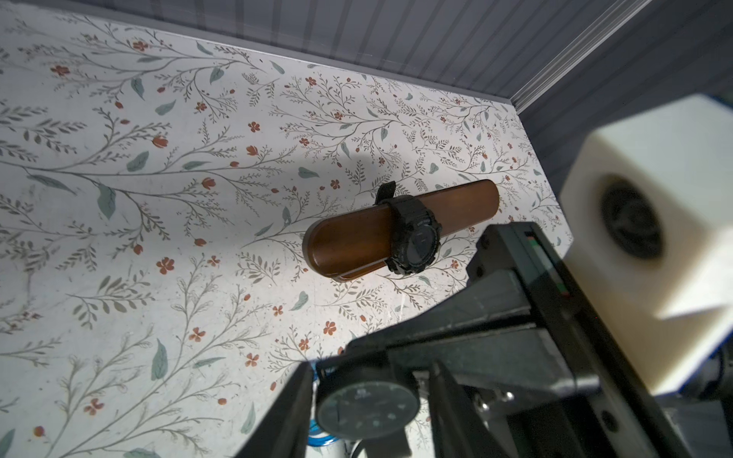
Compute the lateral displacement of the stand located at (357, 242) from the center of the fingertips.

Left: 0.7 centimetres.

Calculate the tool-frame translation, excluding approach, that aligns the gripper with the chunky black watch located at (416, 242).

Right: 4.3 centimetres; down: 2.2 centimetres.

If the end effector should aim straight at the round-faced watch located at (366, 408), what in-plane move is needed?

Right: 0.0 centimetres; down: 0.6 centimetres.

